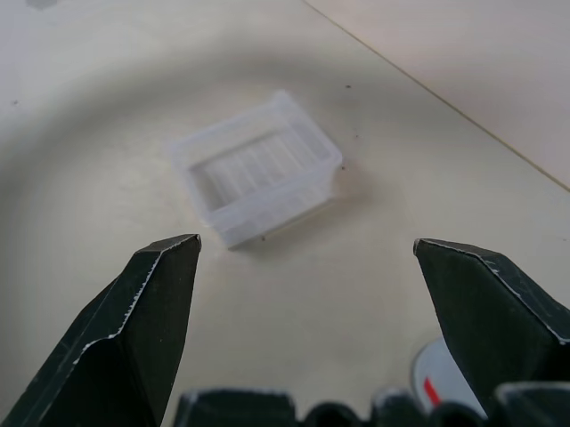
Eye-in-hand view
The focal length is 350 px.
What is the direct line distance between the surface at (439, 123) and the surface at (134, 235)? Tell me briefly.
Straight line: 10.1 in.
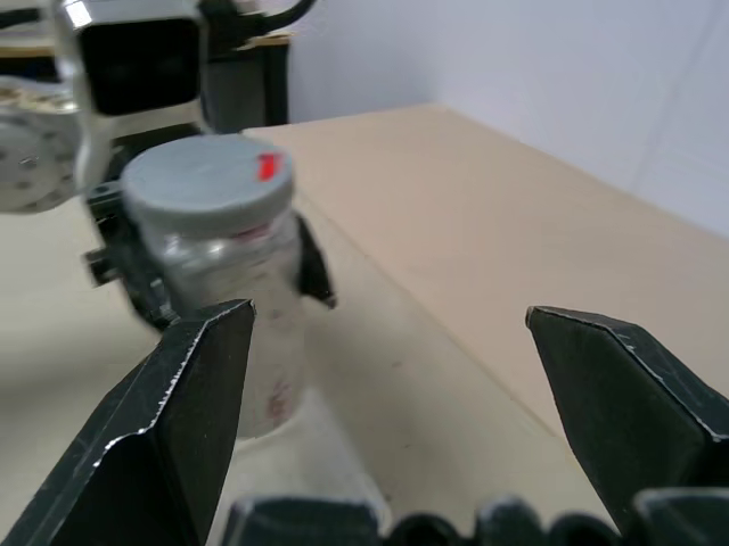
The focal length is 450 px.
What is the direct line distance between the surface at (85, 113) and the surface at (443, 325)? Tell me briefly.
Straight line: 11.2 in.
